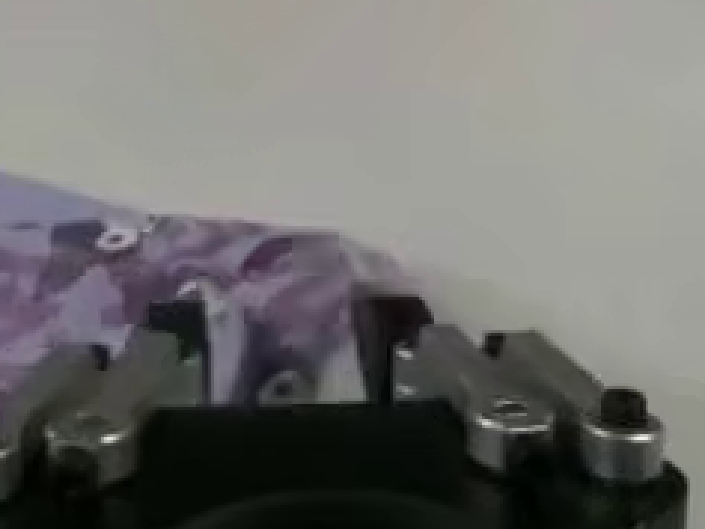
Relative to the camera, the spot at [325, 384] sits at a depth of thirty-one centimetres.
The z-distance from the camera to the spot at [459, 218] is thirty-seven centimetres.
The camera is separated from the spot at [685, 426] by twenty-nine centimetres.
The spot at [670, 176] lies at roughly thirty-eight centimetres from the camera.
